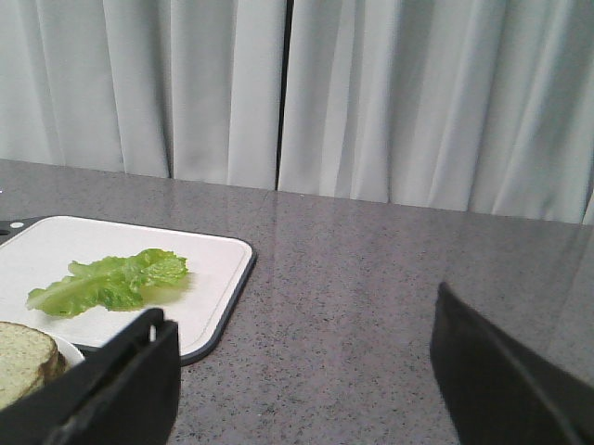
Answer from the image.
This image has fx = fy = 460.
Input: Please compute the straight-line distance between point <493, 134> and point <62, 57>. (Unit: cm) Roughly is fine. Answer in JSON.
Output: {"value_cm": 72}
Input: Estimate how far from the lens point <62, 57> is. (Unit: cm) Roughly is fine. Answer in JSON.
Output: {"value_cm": 77}
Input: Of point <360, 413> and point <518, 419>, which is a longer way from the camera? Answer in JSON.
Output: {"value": "point <360, 413>"}
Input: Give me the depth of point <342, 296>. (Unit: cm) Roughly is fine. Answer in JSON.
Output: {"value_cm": 53}
